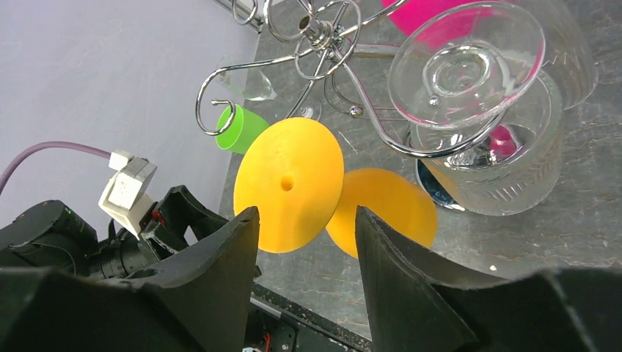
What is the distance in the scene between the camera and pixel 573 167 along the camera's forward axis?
36.0 cm

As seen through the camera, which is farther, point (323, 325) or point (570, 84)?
point (323, 325)

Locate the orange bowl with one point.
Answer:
(381, 209)

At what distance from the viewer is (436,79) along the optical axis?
5.13 inches

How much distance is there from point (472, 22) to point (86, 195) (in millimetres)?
769

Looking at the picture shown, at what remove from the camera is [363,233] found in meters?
0.13

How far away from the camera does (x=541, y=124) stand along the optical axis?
0.14 m

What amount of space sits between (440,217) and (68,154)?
711mm

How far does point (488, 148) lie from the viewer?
13.9cm

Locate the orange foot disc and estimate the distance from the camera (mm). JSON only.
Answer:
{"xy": [290, 183], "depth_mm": 177}

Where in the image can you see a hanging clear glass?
(477, 73)

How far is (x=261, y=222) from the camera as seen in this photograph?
0.17 meters

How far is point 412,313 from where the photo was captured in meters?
0.07

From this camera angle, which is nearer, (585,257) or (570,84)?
(570,84)

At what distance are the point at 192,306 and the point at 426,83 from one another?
0.390ft

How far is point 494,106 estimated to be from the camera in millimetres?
116

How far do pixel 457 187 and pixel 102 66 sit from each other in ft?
2.51

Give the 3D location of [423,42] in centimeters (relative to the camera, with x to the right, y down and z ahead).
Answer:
(4.9, -5.8, 13.6)

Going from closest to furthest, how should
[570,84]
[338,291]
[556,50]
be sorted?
[556,50] → [570,84] → [338,291]

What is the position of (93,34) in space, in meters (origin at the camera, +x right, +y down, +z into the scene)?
(-0.454, -0.301, 0.659)
